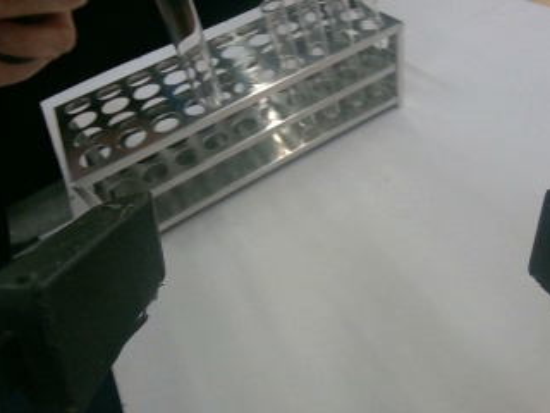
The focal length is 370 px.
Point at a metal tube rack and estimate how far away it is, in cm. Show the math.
Position in the image: (141, 140)
Endpoints: (64, 180), (401, 41)
Size in the image = √((401 − 64)² + (180 − 41)²) = 365 px
Real size ≈ 24.4 cm
Depth = focal length × real size / size in the image = 370 × 24.4 / 365 = 24.7 cm
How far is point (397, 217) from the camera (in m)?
0.247
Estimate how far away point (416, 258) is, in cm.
22.5
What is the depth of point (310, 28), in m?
0.282
